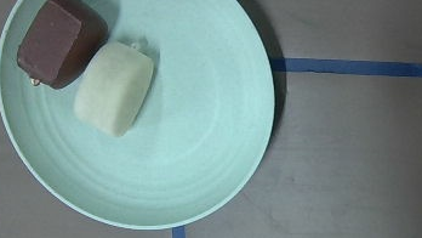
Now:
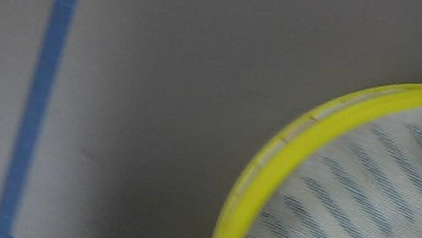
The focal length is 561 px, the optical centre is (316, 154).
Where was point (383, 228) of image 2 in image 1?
out of view
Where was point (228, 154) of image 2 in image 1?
out of view
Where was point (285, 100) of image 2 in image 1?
out of view
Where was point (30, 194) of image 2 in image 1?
out of view
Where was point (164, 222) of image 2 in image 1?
out of view
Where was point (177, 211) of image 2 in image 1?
out of view
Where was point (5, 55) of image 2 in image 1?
out of view
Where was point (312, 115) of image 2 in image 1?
out of view
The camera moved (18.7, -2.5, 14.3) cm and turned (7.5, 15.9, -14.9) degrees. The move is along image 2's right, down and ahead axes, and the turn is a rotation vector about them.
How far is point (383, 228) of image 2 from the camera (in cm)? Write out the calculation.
Match in image 1: out of view, so can't triangulate
Depth ~ 27.7 cm
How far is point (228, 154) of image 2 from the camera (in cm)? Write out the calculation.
Match in image 1: out of view, so can't triangulate
Depth ~ 29.2 cm
